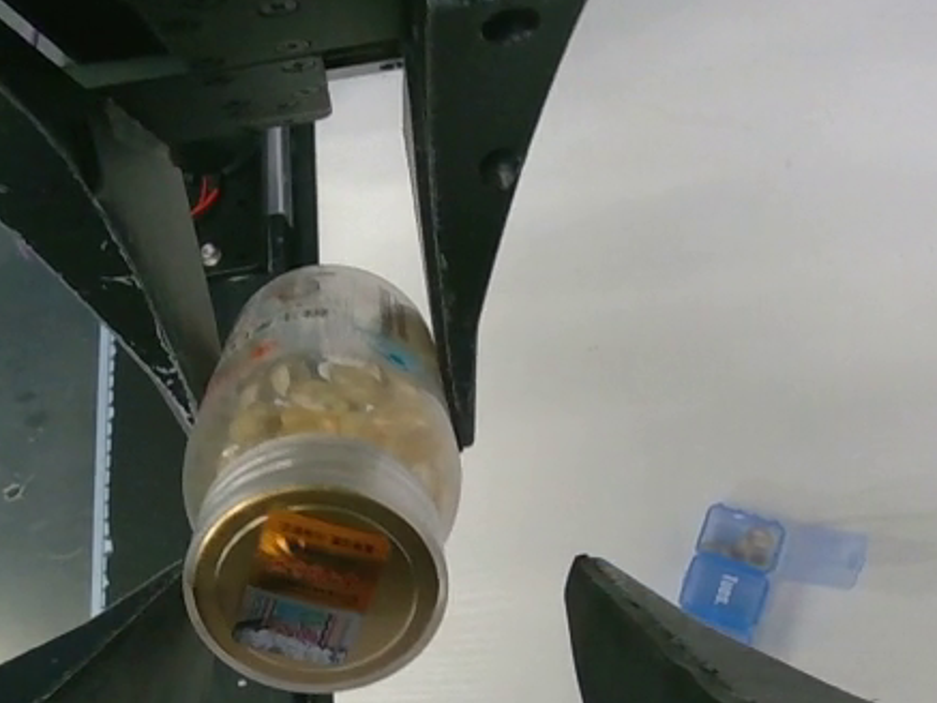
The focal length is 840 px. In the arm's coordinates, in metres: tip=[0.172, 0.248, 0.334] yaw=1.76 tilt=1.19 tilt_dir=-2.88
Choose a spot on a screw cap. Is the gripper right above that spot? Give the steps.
Screw cap: pixel (318, 584)
Spot straight below the gripper: (385, 561)
Error right in the picture ≈ -0.005 m
Error up in the picture ≈ -0.007 m
Picture right, in the arm's axes = (cos(yaw), sin(yaw)) = (cos(1.76), sin(1.76)) = (-0.188, 0.982)
Picture up, in the arm's axes = (-sin(yaw), cos(yaw)) = (-0.982, -0.188)
Move = error right · picture right + error up · picture up = -0.005 · (-0.188, 0.982) + (-0.007) · (-0.982, -0.188) = (0.008, -0.004) m
New position = tip + move = (0.172, 0.248) + (0.008, -0.004) = (0.180, 0.244) m
Length of the move = √(0.008² + (-0.004)²) = 0.009 m
Lined up (within 0.02 m)? 0.009 < 0.02, so yes
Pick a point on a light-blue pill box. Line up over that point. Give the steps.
Light-blue pill box: pixel (749, 562)
Spot straight below the gripper: (385, 561)
Error right in the picture ≈ 0.128 m
Error up in the picture ≈ 0.049 m
Picture right, in the arm's axes = (cos(yaw), sin(yaw)) = (cos(1.76), sin(1.76)) = (-0.188, 0.982)
Picture up, in the arm's axes = (-sin(yaw), cos(yaw)) = (-0.982, -0.188)
Move = error right · picture right + error up · picture up = 0.128 · (-0.188, 0.982) + 0.049 · (-0.982, -0.188) = (-0.072, 0.116) m
New position = tip + move = (0.172, 0.248) + (-0.072, 0.116) = (0.100, 0.364) m
Length of the move = √((-0.072)² + 0.116²) = 0.137 m
Already lined up (within 0.02 m)? 0.137 ≥ 0.02, so no
